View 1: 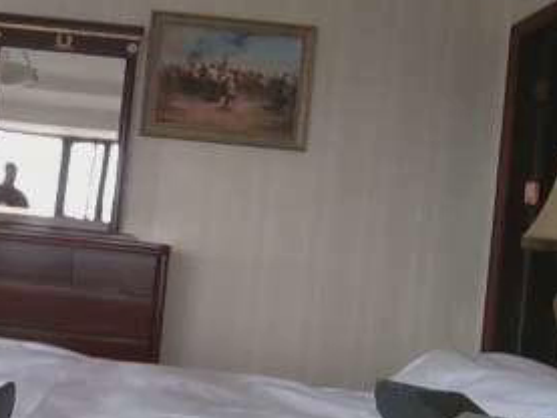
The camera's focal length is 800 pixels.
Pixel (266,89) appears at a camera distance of 384 cm.
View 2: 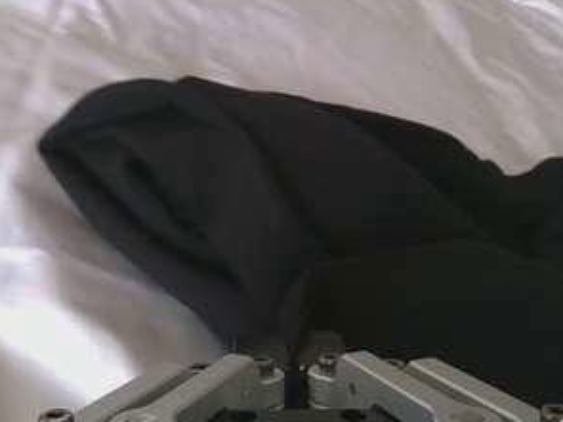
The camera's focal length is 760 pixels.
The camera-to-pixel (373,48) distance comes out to 66 cm.
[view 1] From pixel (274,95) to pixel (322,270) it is 87 cm.
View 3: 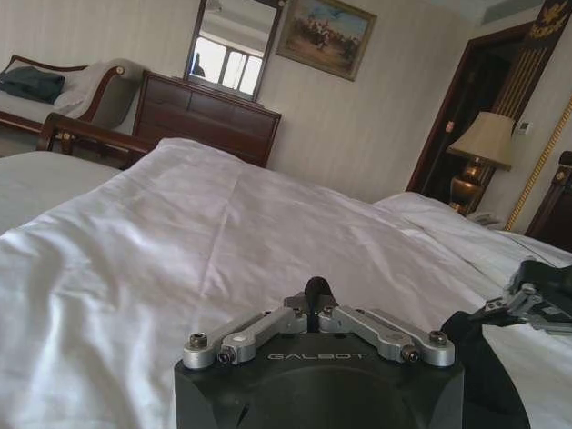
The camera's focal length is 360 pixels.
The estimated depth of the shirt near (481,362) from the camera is 36 cm.
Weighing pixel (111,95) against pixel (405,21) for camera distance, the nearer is pixel (111,95).
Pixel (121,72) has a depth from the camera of 258 cm.
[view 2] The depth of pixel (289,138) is 29 cm.
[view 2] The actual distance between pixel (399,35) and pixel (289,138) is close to 48 cm.
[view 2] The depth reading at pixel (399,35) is 74 cm.
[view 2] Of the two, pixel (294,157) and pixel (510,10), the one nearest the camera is pixel (294,157).
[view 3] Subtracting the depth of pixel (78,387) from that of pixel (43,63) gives 286 cm.
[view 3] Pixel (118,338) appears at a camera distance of 36 cm.
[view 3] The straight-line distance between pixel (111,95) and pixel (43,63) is 102 cm.
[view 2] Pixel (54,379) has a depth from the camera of 23 cm.
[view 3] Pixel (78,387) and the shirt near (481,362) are 38 cm apart.
